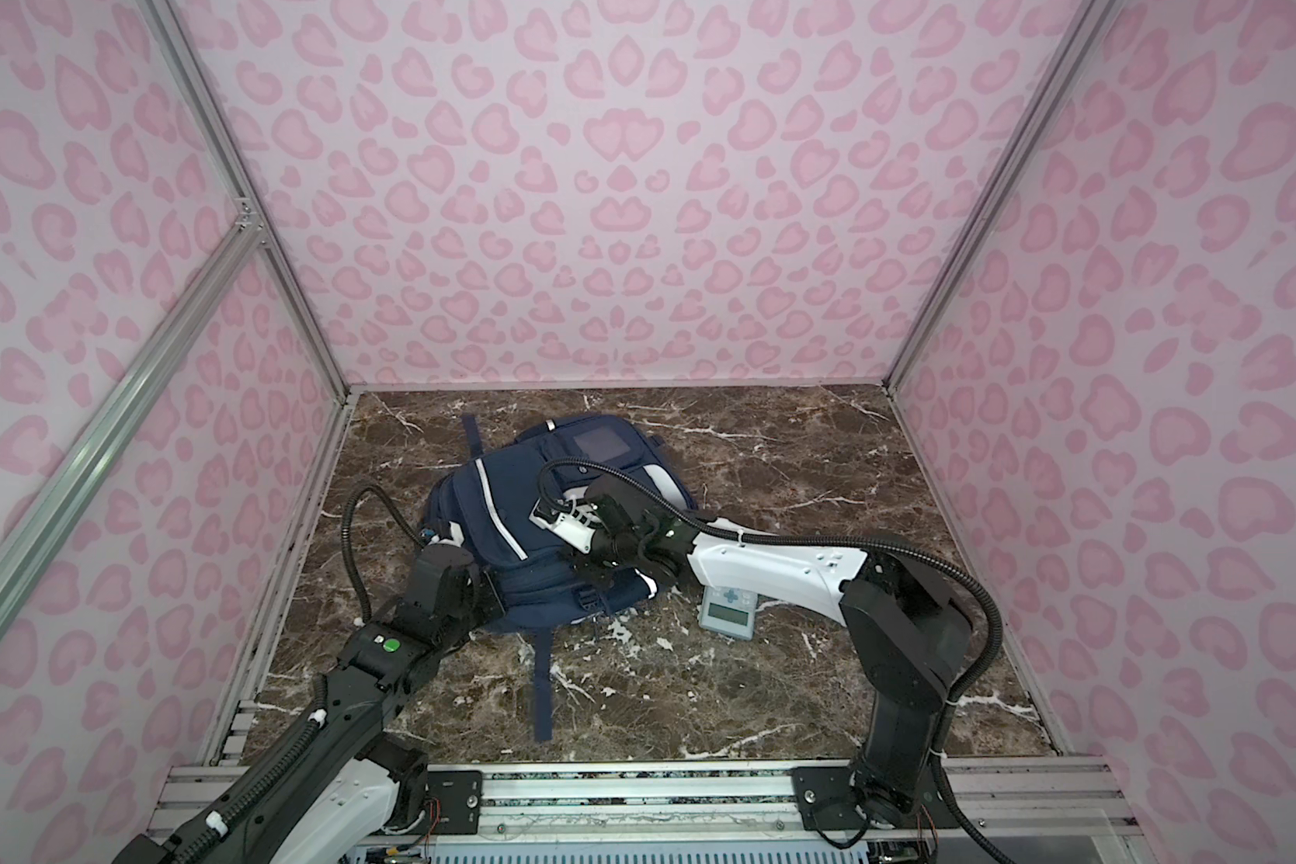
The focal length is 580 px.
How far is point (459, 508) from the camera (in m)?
0.905
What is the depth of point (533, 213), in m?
0.985
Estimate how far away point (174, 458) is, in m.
0.805
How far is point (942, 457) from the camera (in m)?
1.131
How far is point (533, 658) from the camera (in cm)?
87.5
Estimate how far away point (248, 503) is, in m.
0.964
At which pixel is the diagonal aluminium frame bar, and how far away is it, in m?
(122, 400), 0.674 m
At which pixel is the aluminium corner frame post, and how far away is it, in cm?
(220, 125), 83.8 cm
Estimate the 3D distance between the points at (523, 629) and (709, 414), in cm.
56.8
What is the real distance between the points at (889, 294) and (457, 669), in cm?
101.6
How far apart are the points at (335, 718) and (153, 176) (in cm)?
72.3
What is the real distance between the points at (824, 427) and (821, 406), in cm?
5.4
